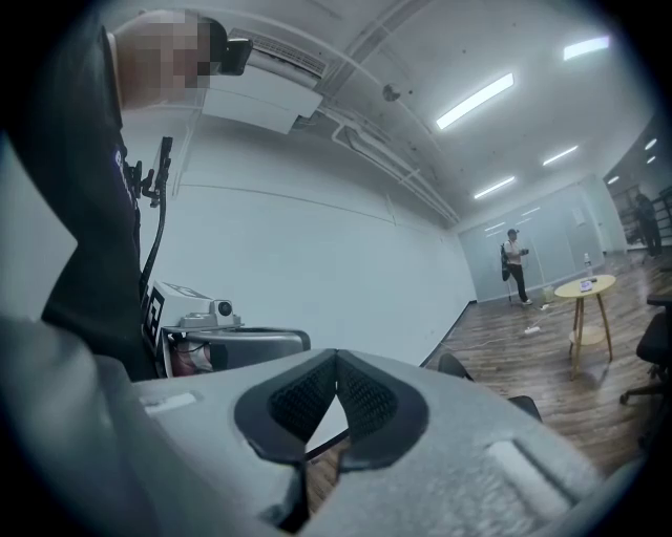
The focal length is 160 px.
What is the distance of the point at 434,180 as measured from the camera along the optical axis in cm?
327.6

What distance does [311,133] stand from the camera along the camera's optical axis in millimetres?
1762

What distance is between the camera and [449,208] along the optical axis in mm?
3293

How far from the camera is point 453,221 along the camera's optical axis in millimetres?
4123

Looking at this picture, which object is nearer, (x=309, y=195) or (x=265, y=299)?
(x=265, y=299)

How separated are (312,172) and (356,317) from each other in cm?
156.3

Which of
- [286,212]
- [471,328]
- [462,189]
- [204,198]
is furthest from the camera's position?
[462,189]

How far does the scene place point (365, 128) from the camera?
65.31 inches

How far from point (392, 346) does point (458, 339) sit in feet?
5.424

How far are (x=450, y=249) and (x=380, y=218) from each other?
3.274 metres

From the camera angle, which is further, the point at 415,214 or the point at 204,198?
the point at 415,214

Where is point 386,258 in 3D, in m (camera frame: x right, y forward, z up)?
(0.600, 1.891, 0.143)

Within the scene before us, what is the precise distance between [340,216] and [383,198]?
112.1 cm

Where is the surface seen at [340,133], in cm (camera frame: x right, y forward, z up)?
(3.1, 146.4, 154.6)

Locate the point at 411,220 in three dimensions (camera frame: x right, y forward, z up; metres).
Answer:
(1.348, 2.704, 0.914)

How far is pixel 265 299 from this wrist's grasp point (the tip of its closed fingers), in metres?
1.011

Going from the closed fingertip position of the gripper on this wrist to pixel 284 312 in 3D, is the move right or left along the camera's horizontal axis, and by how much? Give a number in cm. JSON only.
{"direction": "left", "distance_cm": 36.3}

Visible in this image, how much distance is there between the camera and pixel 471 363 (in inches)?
54.90

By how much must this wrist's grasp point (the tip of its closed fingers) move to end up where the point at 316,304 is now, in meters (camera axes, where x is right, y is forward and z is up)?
(-0.157, 1.083, -0.212)

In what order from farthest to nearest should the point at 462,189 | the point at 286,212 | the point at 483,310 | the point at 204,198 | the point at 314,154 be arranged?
the point at 462,189 > the point at 483,310 > the point at 314,154 > the point at 286,212 > the point at 204,198

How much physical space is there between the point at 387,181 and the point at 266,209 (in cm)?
240.0

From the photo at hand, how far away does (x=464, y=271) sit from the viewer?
4124 millimetres

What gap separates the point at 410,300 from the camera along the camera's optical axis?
195.8 cm

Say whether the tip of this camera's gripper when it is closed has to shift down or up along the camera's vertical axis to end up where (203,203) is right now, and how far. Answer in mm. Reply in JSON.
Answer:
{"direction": "up", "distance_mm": 524}

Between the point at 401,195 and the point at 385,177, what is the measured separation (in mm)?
465

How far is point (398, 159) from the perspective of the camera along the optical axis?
1.751 metres

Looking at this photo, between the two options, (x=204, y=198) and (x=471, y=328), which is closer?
(x=204, y=198)
